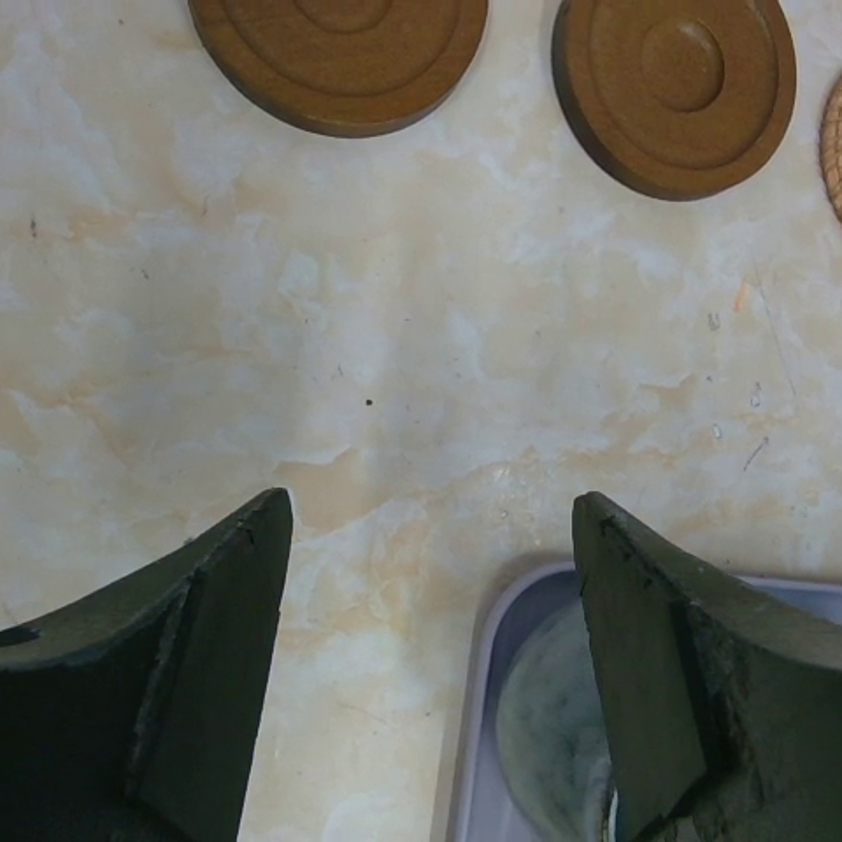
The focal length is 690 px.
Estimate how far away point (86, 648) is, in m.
0.07
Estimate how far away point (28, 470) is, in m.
0.23
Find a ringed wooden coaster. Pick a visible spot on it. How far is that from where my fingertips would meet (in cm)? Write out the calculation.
Where the fingertips would meet: pixel (432, 510), depth ≈ 14.9 cm
Ringed wooden coaster: pixel (342, 69), depth ≈ 24.6 cm
Ahead = object depth - fingertip depth = 24.6 - 14.9 = 9.7 cm
Right of the fingertips ≈ -3.2 cm
Down from the fingertips ≈ -14.7 cm
Total distance = √(ahead² + right² + down²) = √(9.7² + (-3.2)² + (-14.7)²) = 17.9 cm
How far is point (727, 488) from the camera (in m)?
0.29
